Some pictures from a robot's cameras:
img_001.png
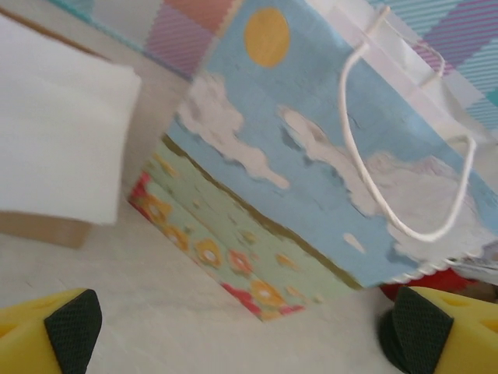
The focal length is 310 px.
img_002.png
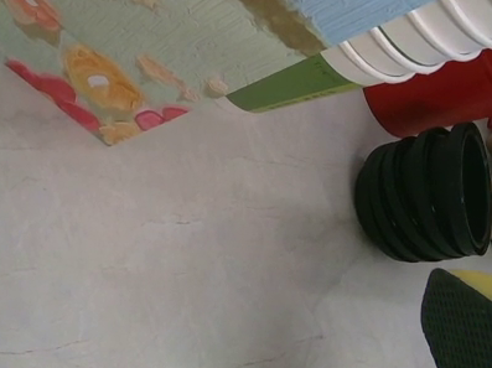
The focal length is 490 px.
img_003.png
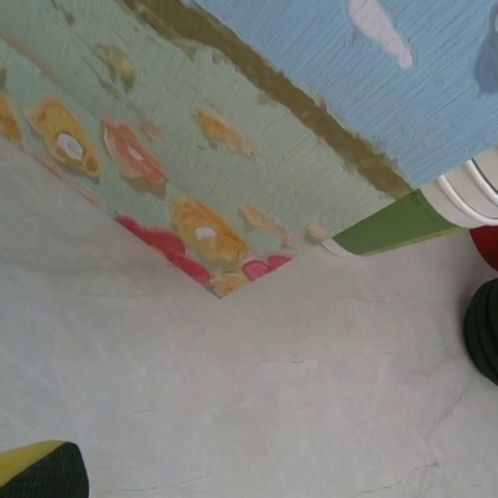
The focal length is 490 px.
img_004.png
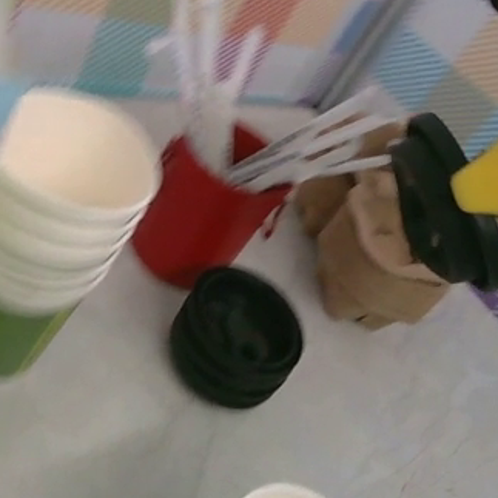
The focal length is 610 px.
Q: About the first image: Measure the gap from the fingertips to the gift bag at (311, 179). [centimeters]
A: 13.1
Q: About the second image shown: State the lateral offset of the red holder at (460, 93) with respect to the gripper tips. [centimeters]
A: right by 21.0
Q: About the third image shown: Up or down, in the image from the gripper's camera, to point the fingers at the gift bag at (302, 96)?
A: up
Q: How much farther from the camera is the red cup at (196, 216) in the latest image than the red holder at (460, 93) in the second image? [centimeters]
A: 9.7
